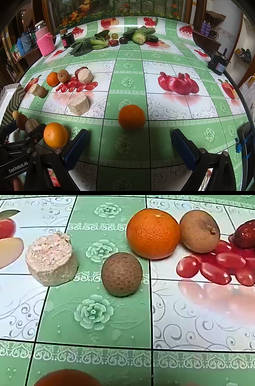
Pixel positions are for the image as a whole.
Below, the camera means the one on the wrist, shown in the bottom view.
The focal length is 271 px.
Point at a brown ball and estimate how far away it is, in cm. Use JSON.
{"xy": [122, 274], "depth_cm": 13.5}
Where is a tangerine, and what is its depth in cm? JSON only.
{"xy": [153, 233], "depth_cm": 14.8}
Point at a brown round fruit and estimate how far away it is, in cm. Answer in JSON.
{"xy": [200, 231], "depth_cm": 15.0}
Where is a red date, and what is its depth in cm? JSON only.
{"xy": [249, 234], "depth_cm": 16.1}
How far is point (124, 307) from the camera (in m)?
0.143
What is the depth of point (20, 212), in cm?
20.0
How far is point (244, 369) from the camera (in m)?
0.121
